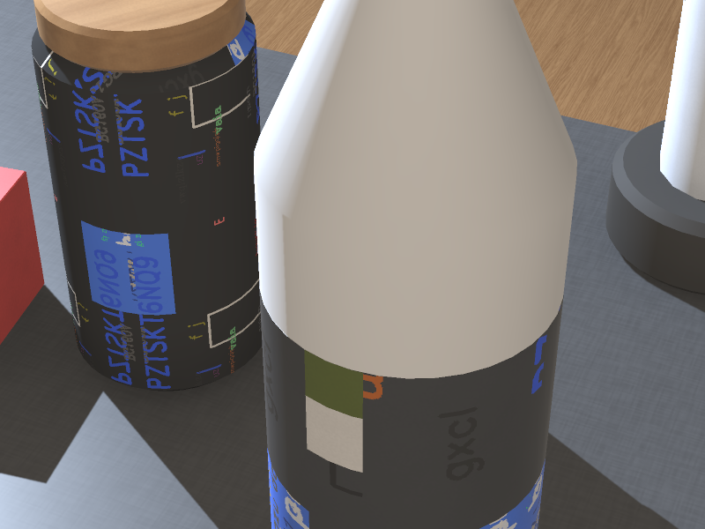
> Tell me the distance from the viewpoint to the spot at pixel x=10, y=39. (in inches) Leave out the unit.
30.2
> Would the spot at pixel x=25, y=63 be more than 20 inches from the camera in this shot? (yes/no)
yes
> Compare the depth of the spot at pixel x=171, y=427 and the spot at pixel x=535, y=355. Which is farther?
spot at pixel x=171, y=427
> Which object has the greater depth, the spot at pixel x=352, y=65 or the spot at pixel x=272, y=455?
spot at pixel x=272, y=455
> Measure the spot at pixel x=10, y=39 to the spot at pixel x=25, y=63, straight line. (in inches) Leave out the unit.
1.1
